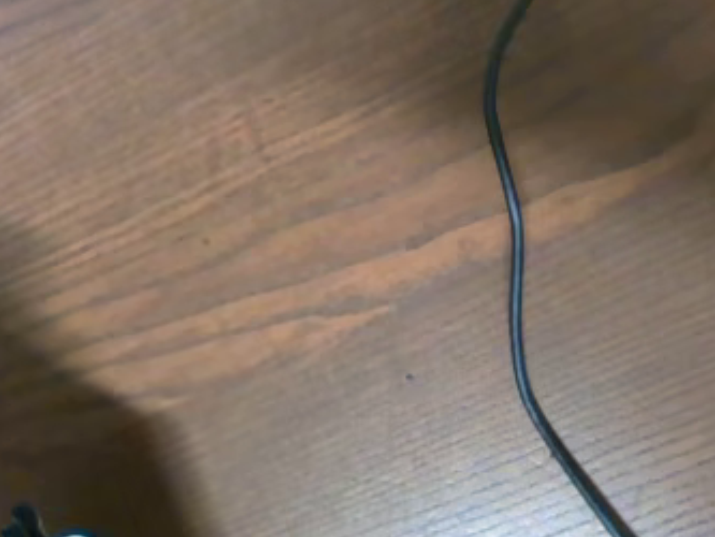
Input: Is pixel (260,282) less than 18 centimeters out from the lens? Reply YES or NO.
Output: NO.
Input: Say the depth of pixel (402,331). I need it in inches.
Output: 11.7 inches.
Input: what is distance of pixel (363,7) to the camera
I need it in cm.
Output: 31.8 centimeters.
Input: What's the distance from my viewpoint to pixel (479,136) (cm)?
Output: 29.8 centimeters.
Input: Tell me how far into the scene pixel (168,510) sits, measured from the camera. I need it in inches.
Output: 12.3 inches.
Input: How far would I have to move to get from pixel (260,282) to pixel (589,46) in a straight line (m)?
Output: 0.173 meters.
